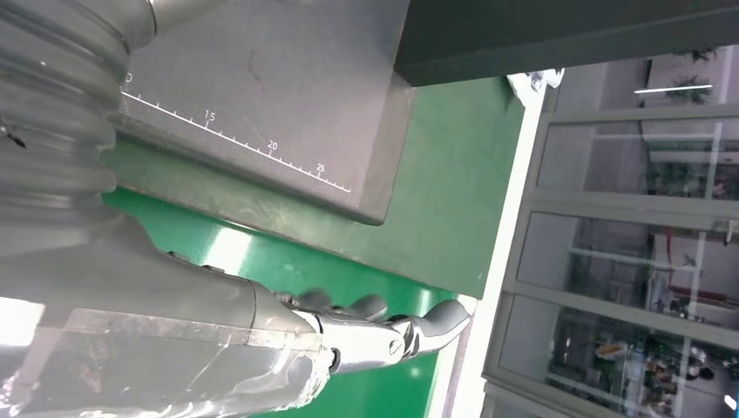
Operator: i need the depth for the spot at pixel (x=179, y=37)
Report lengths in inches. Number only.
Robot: 8.3
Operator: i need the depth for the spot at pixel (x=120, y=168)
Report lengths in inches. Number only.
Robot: 8.9
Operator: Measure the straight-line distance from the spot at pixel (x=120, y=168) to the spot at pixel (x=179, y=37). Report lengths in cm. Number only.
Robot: 8.6
